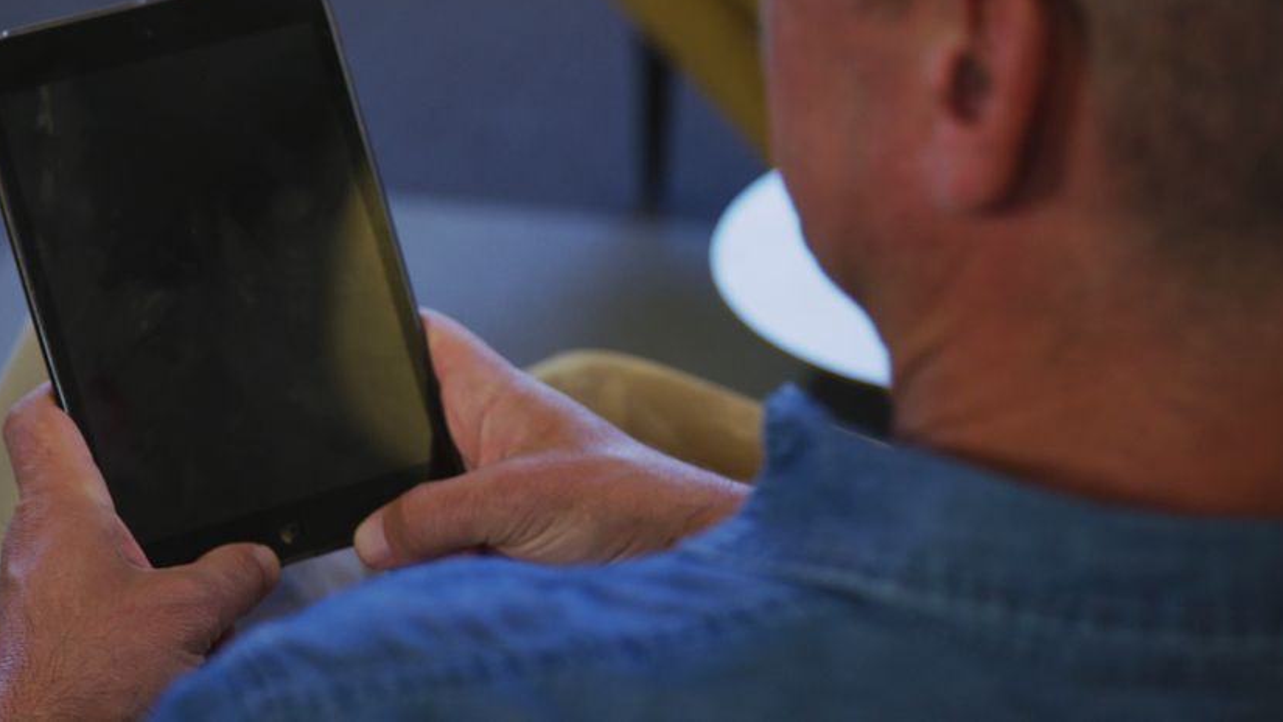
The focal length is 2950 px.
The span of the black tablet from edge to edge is 13.2cm.
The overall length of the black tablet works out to 20.9cm.
